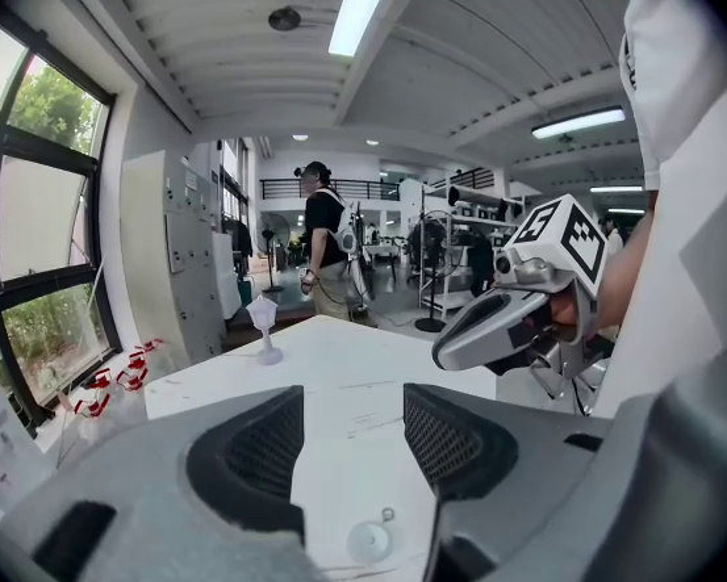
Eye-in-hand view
Please tell me the depth of the point at (264, 350) as seen from the camera. A rough figure will do.
Roughly 0.5m.

Range to the point at (196, 241)? A rough figure will do.
It's roughly 1.4m from the lens.

Give me the depth of the point at (489, 214). A rough figure will do.
The depth is 2.9m.

Which is at less depth: the point at (389, 179) or the point at (442, 122)?
the point at (442, 122)

Identify whichever of the point at (329, 442) and the point at (187, 170) lies farther from the camera.
The point at (187, 170) is farther.

